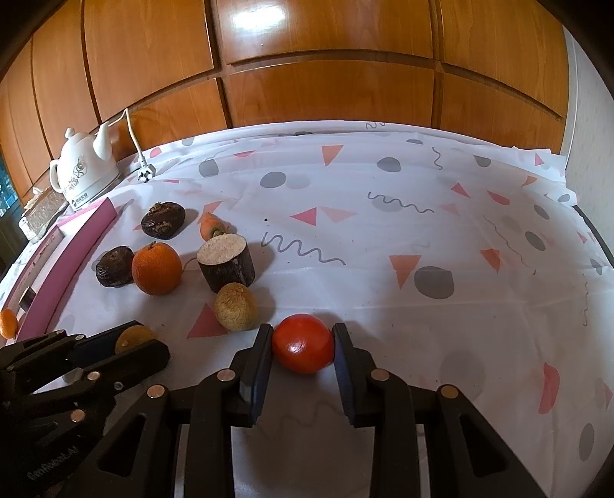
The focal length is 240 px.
- If the red tomato seen at 303,344 were packed so it is in the same image column as the dark round fruit seen at 165,218, would that mean pushing it left?
- yes
- Of the small orange seen at 156,265 or the red tomato seen at 303,344, which would a right-moving sweep hit last?
- the red tomato
- To drag a selection box from the center of the red tomato seen at 303,344 to the center of the dark round fruit seen at 165,218 in top-origin pixel coordinates, would the y displacement be negative or positive?
- negative
- To focus on the red tomato seen at 303,344 instead of the dark round fruit seen at 165,218, should a photographer set the lens nearer or farther?
- nearer
